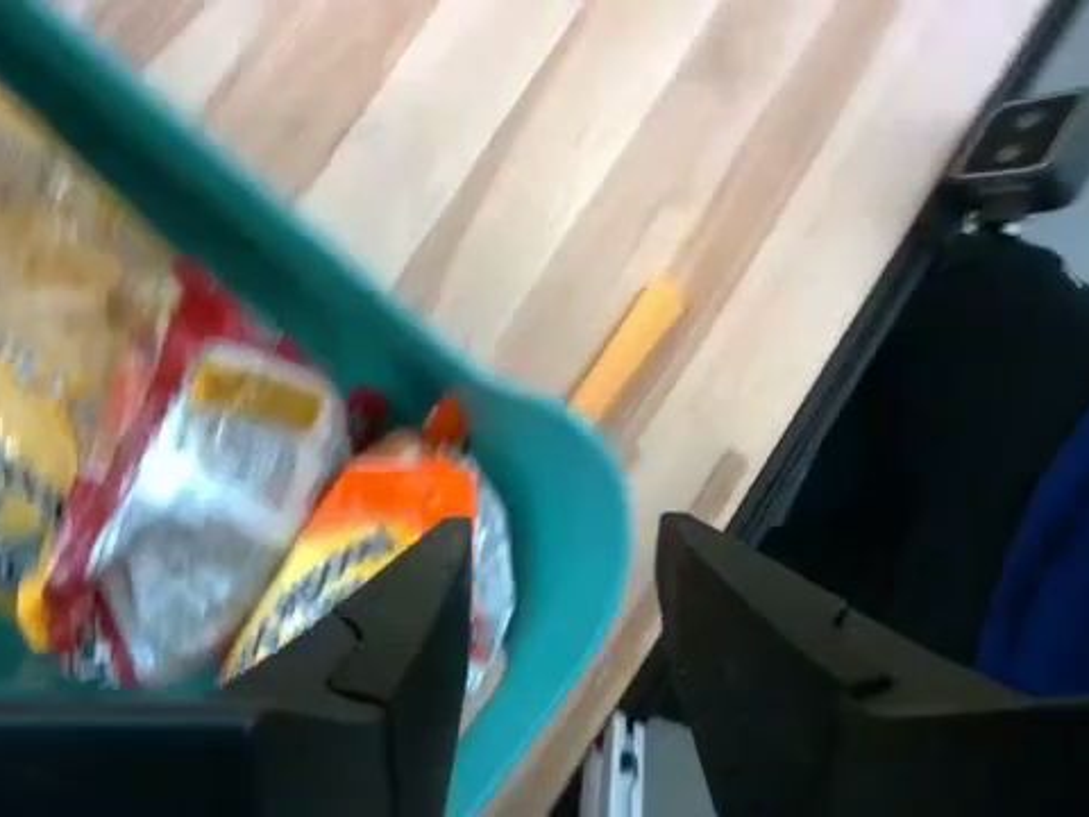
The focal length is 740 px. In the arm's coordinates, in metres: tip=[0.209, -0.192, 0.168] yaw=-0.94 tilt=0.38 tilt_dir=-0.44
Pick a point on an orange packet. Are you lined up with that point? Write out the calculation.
Orange packet: at (373, 534)
Going straight down, the gripper lands at: (377, 394)
Offset right in the picture: about -0.013 m
Offset up in the picture: about -0.030 m
Picture right, in the arm's axes = (cos(yaw), sin(yaw)) = (cos(-0.94), sin(-0.94)) = (0.590, -0.808)
Picture up, in the arm's axes = (-sin(yaw), cos(yaw)) = (0.808, 0.590)
Move = offset right * picture right + offset up * picture up = -0.013 * (0.590, -0.808) + (-0.030) * (0.808, 0.590) = (-0.032, -0.007) m
Target = tip + move = (0.209, -0.192) + (-0.032, -0.007) = (0.177, -0.199) m
Length of the move = sqrt((-0.032)^2 + (-0.007)^2) = 0.033 m
Lined up (within 0.02 m)? 0.033 >= 0.02, so no
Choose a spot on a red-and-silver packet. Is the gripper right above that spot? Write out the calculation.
Red-and-silver packet: at (200, 491)
Going straight down, the gripper lands at: (377, 394)
Offset right in the picture: about -0.056 m
Offset up in the picture: about -0.011 m
Picture right, in the arm's axes = (cos(yaw), sin(yaw)) = (cos(-0.94), sin(-0.94)) = (0.590, -0.808)
Picture up, in the arm's axes = (-sin(yaw), cos(yaw)) = (0.808, 0.590)
Move = offset right * picture right + offset up * picture up = -0.056 * (0.590, -0.808) + (-0.011) * (0.808, 0.590) = (-0.042, 0.039) m
Target = tip + move = (0.209, -0.192) + (-0.042, 0.039) = (0.167, -0.153) m
Length of the move = sqrt((-0.042)^2 + 0.039^2) = 0.057 m
Lined up (within 0.02 m)? 0.057 >= 0.02, so no
